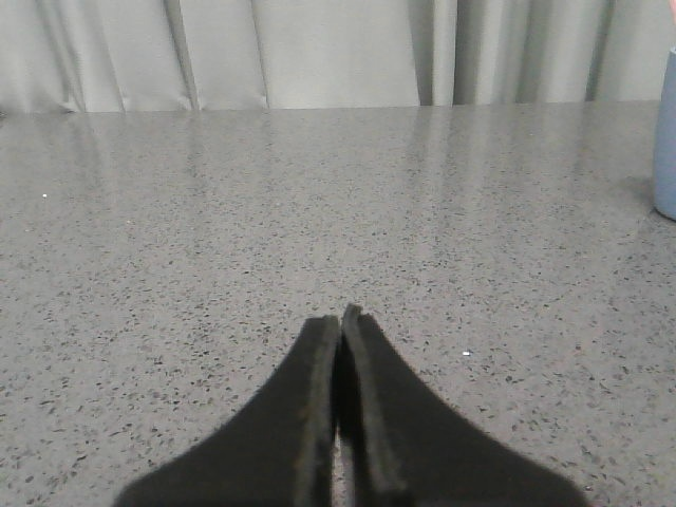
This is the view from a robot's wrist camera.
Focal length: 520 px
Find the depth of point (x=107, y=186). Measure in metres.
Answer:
0.426
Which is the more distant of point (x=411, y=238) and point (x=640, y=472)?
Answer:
point (x=411, y=238)
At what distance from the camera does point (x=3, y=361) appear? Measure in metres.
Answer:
0.230
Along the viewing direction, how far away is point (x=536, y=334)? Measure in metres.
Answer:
0.241
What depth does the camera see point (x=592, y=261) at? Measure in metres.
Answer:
0.301
